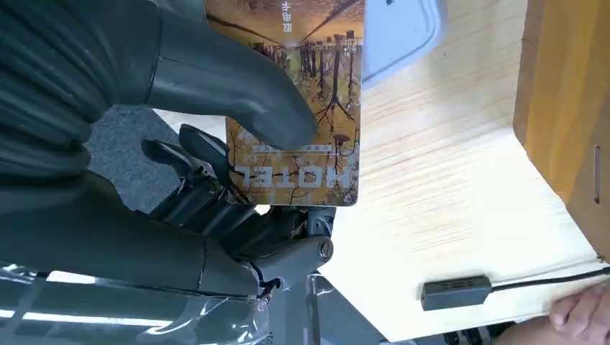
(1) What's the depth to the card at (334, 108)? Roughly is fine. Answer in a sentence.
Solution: Measured from the camera, the card at (334, 108) is 13 cm away.
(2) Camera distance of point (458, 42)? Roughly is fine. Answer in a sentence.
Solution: The scene depth at point (458, 42) is 17 cm.
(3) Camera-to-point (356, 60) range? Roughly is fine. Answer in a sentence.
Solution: Point (356, 60) is at a depth of 13 cm.
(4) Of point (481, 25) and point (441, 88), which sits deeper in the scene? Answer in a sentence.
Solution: Comparing point (481, 25) with point (441, 88), the object at greater depth is point (441, 88).
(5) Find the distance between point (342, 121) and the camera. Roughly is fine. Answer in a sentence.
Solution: By my estimate, point (342, 121) is 13 cm from the camera.
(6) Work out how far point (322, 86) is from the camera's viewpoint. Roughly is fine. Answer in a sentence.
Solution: The camera is separated from point (322, 86) by 13 cm.
